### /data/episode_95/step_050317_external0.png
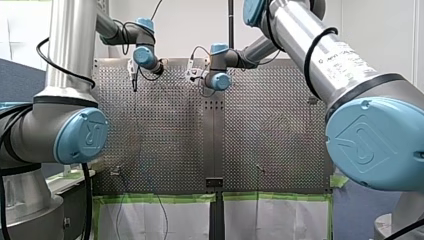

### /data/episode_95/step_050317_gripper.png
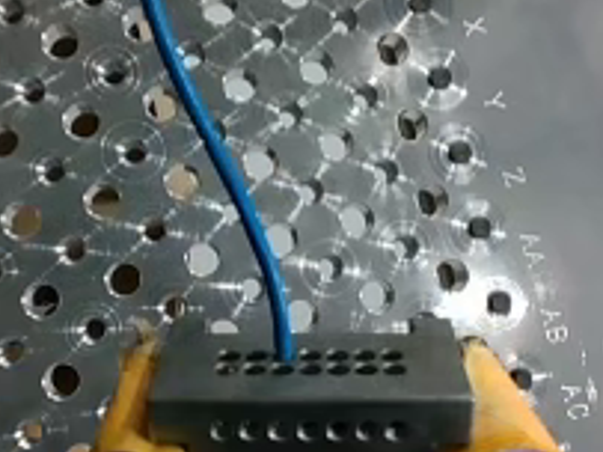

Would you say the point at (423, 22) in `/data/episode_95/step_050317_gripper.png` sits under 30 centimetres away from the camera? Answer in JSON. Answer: {"estimate": true}
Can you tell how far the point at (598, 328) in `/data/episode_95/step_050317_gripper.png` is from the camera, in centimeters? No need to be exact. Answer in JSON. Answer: {"estimate_cm": 23}
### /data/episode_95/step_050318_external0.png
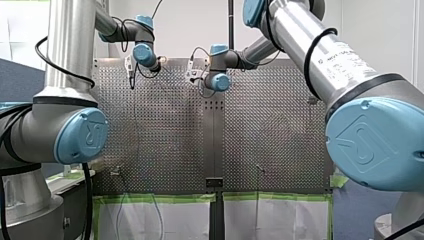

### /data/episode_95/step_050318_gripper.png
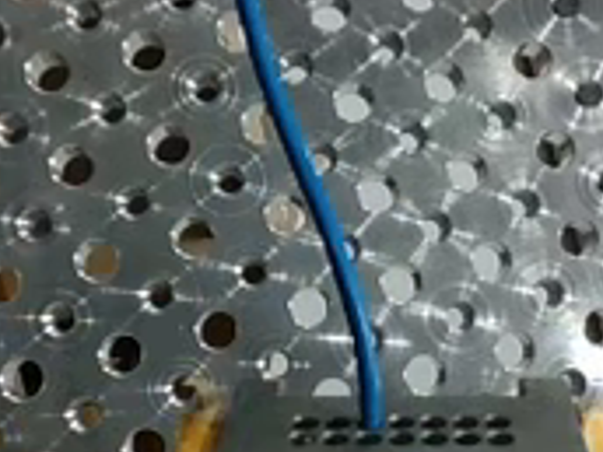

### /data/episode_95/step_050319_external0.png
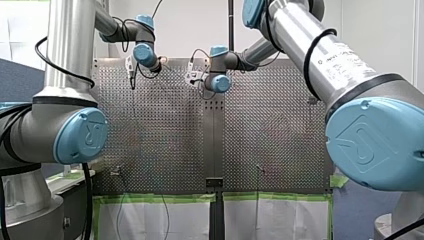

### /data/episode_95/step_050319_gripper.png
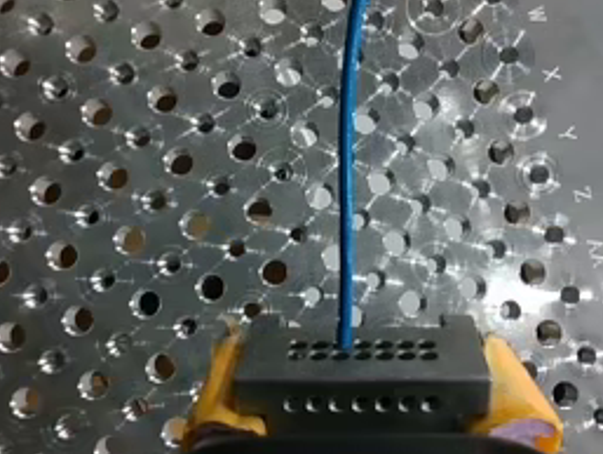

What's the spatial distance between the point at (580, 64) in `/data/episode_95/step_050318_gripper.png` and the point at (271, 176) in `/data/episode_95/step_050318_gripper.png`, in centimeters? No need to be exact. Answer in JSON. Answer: {"estimate_cm": 7}
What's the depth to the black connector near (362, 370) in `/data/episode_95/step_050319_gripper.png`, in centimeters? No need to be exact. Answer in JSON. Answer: {"estimate_cm": 11}
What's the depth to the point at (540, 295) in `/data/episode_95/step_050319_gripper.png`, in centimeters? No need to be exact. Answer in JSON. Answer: {"estimate_cm": 22}
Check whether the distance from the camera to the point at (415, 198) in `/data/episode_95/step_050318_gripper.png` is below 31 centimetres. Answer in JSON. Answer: {"estimate": true}
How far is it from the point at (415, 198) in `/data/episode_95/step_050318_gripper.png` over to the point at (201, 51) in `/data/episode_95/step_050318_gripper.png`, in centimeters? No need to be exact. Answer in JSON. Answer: {"estimate_cm": 5}
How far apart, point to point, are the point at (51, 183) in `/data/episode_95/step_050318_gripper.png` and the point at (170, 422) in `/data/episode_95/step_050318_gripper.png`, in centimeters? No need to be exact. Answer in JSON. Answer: {"estimate_cm": 5}
